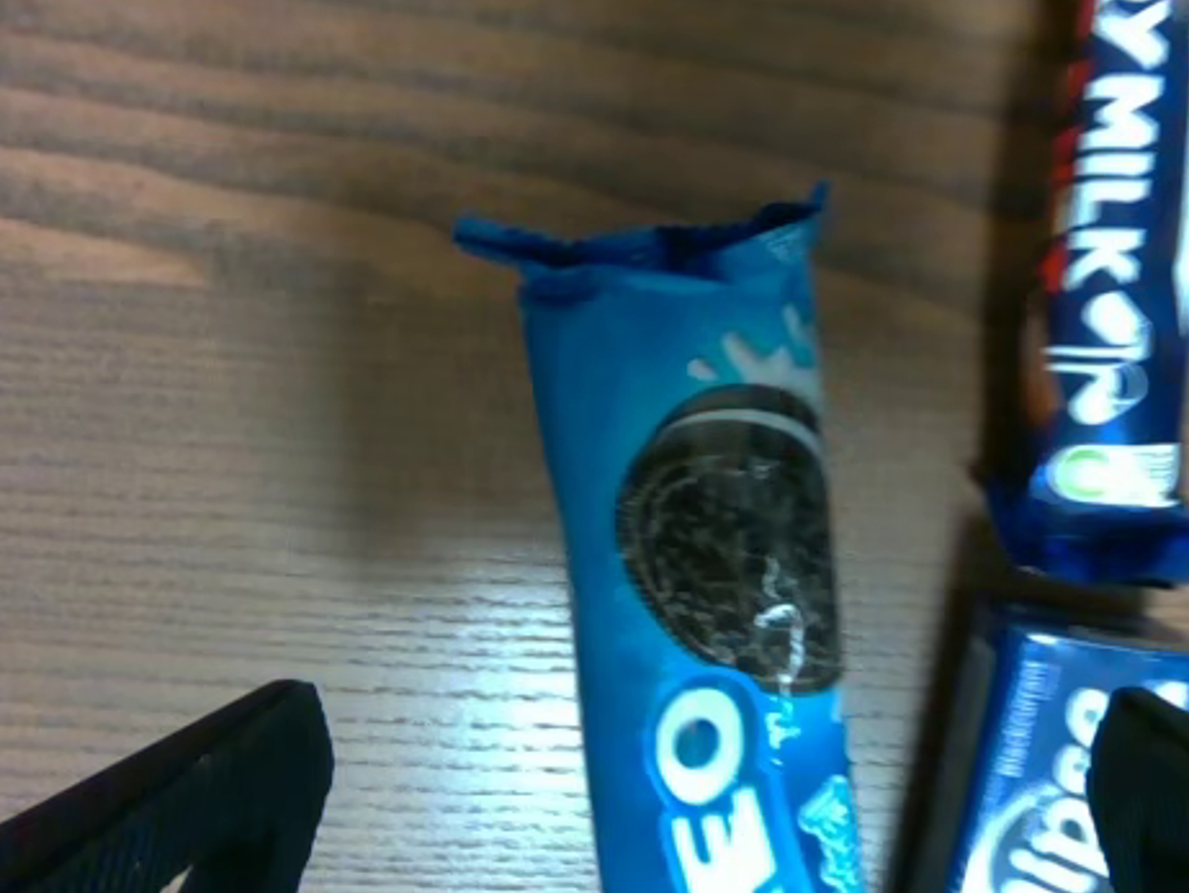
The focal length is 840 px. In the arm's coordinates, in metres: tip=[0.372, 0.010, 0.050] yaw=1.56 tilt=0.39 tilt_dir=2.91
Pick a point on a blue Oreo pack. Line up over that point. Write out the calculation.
Blue Oreo pack: pixel (665, 310)
Going straight down, the gripper lands at: (684, 672)
Offset right in the image ≈ -0.003 m
Offset up in the image ≈ 0.049 m
Image right, in the arm's axes = (cos(yaw), sin(yaw)) = (cos(1.56), sin(1.56)) = (0.011, 1.000)
Image up, in the arm's axes = (-sin(yaw), cos(yaw)) = (-1.000, 0.011)
Move = offset right × image right + offset up × image up = -0.003 × (0.011, 1.000) + 0.049 × (-1.000, 0.011) = (-0.049, -0.002) m
New position = tip + move = (0.372, 0.010) + (-0.049, -0.002) = (0.323, 0.008) m
Length of the move = √((-0.049)² + (-0.002)²) = 0.049 m
Lined up before moving (within 0.02 m)? 0.049 ≥ 0.02, so no
